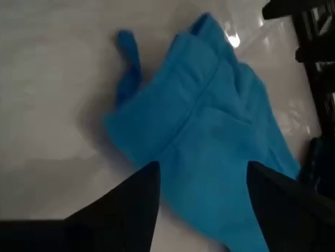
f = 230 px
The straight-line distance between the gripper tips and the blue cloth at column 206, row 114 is 3.8 in.
